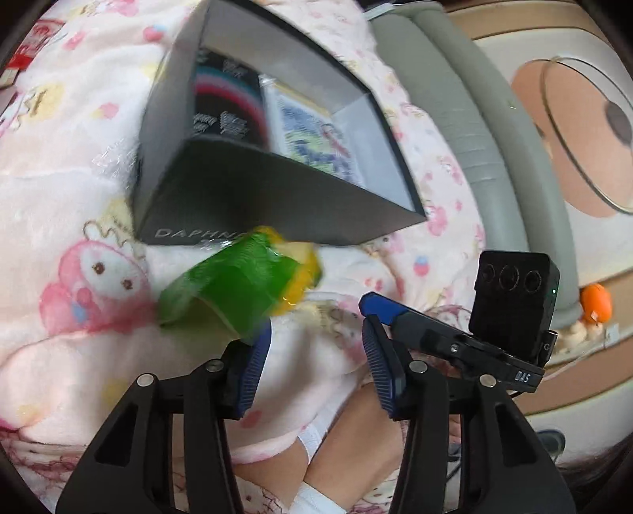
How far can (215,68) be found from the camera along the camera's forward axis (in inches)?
6.16

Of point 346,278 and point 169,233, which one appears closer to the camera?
point 169,233

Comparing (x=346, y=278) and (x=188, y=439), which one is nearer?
(x=188, y=439)

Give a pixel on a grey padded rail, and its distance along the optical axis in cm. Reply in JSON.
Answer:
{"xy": [467, 131], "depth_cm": 61.4}

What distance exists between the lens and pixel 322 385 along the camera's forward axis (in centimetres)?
17.5

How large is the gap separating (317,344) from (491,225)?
732 millimetres

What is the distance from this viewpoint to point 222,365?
7.8cm

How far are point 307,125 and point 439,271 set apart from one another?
31.0cm

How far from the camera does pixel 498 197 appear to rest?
603mm

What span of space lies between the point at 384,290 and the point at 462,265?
0.237 meters

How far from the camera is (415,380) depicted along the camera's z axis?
0.229 ft

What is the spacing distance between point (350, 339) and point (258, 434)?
0.110 meters

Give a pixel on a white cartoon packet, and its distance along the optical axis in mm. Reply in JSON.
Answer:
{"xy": [312, 138], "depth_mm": 256}

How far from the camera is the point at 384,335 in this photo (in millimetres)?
97

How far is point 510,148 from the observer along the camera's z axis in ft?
1.830

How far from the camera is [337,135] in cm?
30.5

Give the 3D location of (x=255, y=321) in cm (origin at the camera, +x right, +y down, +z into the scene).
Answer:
(-2.4, 2.6, 9.5)

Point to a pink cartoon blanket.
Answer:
(71, 206)

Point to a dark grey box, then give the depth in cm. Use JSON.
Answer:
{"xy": [253, 197], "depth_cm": 11.5}

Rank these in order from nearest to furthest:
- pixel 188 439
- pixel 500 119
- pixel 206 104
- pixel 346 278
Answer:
pixel 188 439, pixel 206 104, pixel 346 278, pixel 500 119

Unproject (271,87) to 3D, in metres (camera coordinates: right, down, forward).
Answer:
(-0.049, -0.195, 0.225)
